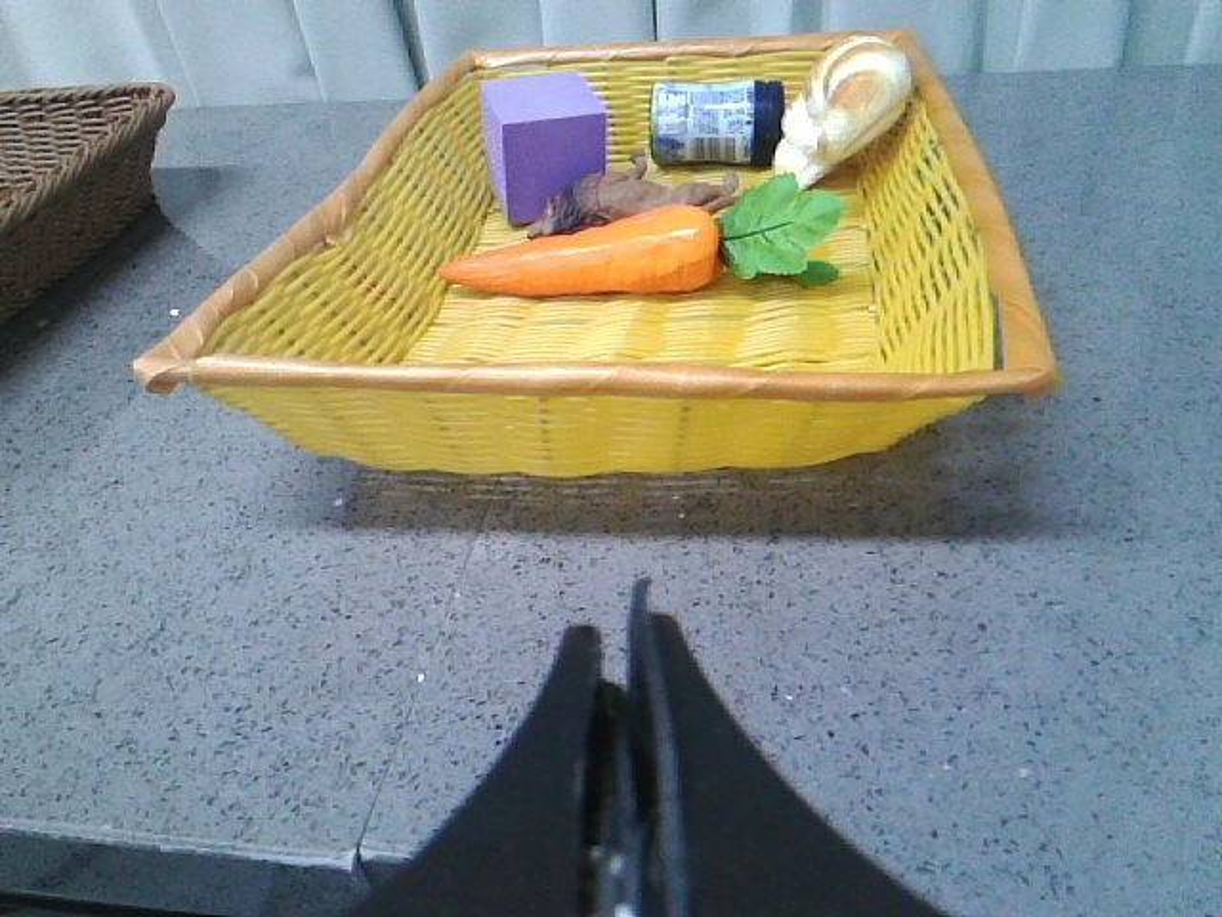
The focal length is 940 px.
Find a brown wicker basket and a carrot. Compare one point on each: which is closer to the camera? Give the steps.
Brown wicker basket: pixel (73, 191), depth ≈ 52.7 cm
Carrot: pixel (663, 249), depth ≈ 44.0 cm
Comparison: 44.0 < 52.7
Answer: carrot
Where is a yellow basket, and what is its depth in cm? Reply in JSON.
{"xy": [930, 314], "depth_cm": 36.6}
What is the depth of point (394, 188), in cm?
48.8
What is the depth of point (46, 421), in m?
0.44
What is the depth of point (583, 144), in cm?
51.3
